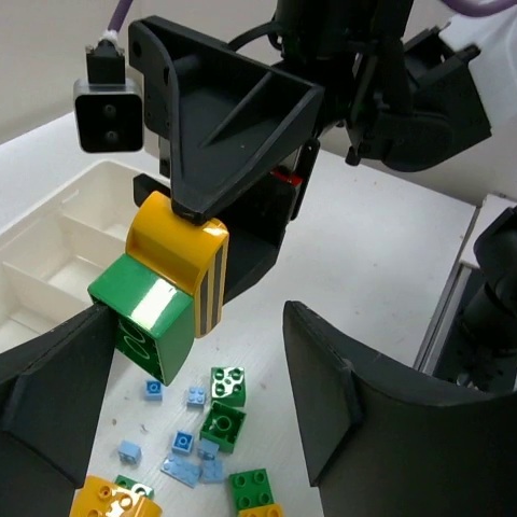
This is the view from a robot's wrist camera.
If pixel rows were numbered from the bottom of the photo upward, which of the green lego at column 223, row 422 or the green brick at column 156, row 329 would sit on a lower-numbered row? the green lego
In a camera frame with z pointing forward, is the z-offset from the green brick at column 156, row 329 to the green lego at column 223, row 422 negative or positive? positive
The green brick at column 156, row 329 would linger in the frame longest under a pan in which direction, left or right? left
